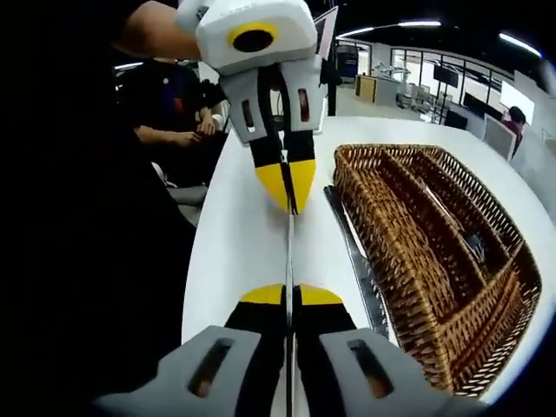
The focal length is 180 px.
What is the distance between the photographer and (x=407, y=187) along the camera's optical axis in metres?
0.21

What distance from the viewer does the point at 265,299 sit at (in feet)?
0.28

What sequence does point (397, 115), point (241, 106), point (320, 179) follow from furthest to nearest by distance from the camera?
point (397, 115)
point (320, 179)
point (241, 106)

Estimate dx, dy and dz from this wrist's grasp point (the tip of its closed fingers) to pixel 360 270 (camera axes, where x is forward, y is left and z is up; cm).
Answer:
(3.5, -6.0, -1.3)

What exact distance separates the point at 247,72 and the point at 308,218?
17.1 cm

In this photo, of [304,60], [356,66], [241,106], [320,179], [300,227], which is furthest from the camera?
[356,66]

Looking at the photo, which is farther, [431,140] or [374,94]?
[374,94]

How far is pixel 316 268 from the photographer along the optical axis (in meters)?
0.17

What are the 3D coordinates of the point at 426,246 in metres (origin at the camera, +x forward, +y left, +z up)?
(0.164, -0.159, -0.052)

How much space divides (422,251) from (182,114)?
3.348 ft

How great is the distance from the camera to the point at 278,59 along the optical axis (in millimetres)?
104

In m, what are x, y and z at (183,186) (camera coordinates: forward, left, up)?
(0.720, 0.469, 0.069)

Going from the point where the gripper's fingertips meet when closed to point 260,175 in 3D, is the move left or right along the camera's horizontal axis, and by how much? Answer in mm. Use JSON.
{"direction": "left", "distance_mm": 34}

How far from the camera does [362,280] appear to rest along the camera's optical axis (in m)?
0.15

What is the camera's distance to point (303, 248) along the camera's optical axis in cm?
19.0

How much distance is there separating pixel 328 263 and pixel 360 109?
4.36 m

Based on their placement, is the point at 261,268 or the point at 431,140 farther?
the point at 431,140

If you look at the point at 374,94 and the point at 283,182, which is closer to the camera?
the point at 283,182

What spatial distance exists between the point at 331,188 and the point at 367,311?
17.1 centimetres

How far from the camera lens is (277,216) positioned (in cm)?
22.6

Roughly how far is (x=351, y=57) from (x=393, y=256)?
22.453 feet

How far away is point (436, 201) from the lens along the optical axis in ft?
0.67

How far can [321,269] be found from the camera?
0.556 feet

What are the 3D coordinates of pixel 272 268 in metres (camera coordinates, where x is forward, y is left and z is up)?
(0.174, 0.017, -0.067)

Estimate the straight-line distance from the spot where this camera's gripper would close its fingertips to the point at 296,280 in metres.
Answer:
0.04

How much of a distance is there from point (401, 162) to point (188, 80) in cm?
104.2

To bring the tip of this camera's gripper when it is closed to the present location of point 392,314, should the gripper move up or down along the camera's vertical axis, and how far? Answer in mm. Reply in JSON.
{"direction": "down", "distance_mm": 44}
